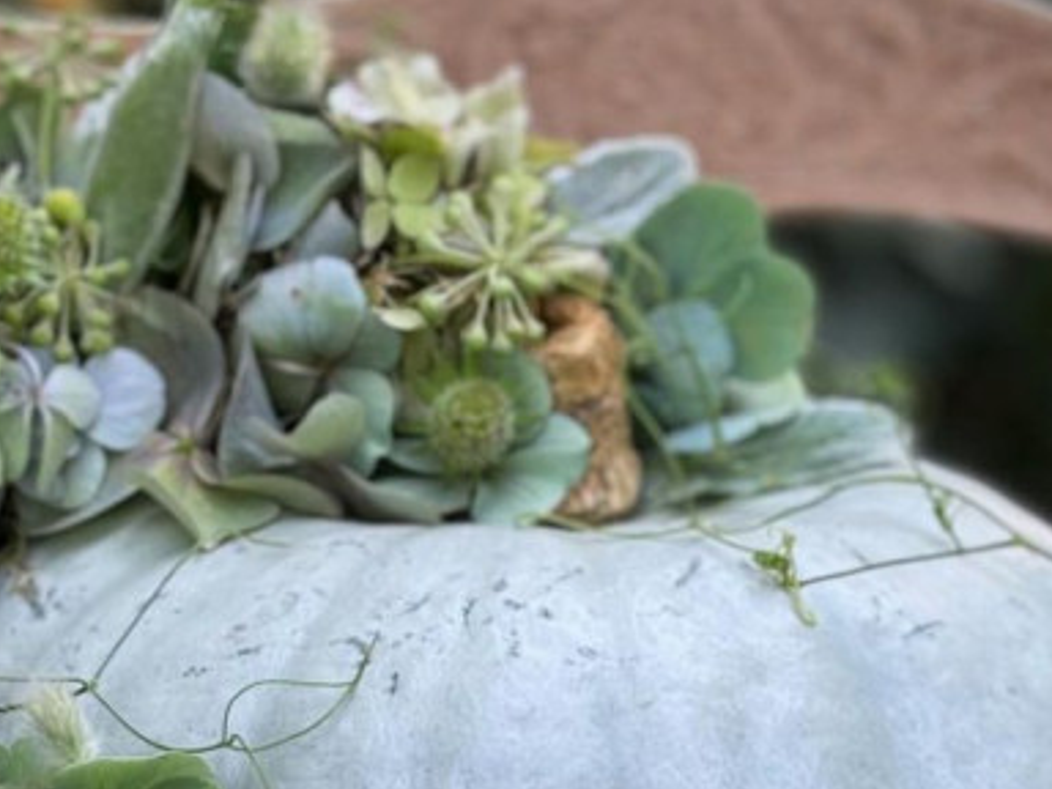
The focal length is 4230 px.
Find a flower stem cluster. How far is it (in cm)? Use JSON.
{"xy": [494, 264], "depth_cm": 88.1}
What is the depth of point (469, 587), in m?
0.841
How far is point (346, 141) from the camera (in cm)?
89.9
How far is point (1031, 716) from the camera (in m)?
0.858
